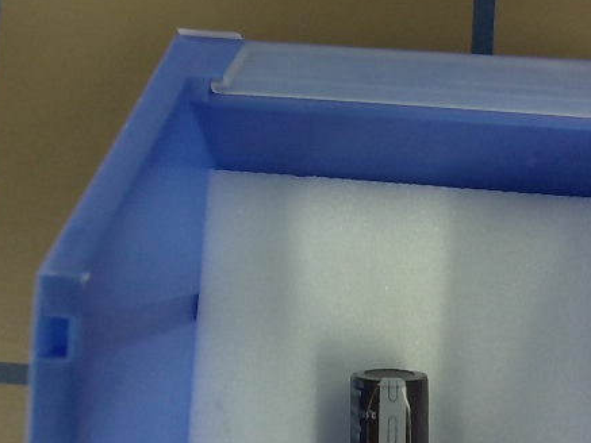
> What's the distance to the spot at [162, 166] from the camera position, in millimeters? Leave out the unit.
216
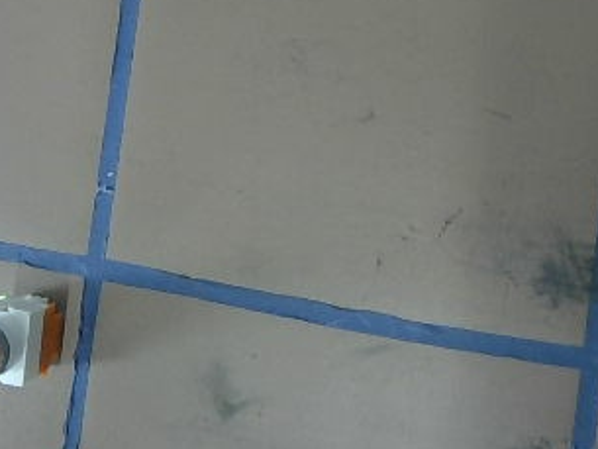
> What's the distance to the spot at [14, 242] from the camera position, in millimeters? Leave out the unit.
469
